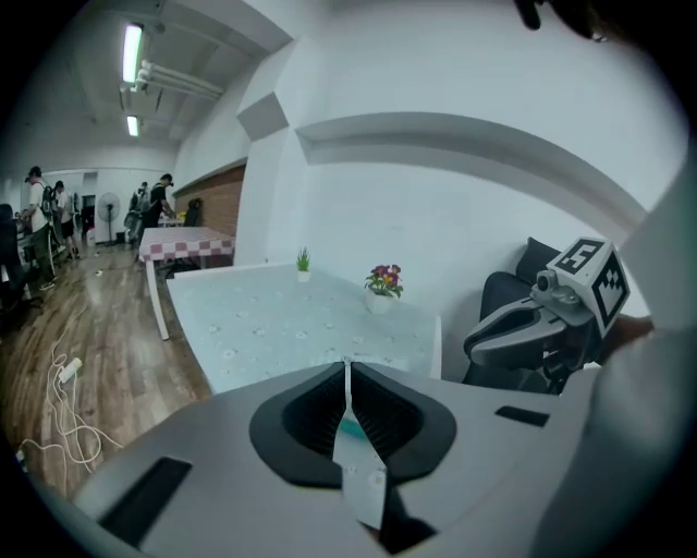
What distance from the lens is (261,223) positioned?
84.9 centimetres

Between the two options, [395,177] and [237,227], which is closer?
[395,177]

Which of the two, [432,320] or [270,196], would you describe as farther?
[270,196]

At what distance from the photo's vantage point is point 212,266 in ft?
6.116

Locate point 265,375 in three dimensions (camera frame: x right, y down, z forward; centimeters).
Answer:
(-12.9, 15.0, 22.1)

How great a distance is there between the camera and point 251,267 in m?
0.676

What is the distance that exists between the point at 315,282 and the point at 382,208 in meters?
0.443

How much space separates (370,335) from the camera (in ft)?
1.302

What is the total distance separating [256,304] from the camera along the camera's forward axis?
0.408 m

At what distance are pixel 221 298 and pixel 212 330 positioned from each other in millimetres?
149

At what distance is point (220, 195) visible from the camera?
1.537m

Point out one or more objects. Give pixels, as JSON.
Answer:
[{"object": "dark office chair", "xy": [512, 294]}]

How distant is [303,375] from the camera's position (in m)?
0.089

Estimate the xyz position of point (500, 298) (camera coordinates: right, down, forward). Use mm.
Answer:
(516, 62, 438)

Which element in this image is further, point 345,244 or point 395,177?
point 345,244

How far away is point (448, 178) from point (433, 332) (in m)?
0.595

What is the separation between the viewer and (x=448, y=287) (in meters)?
0.613

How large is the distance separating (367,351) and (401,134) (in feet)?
2.851
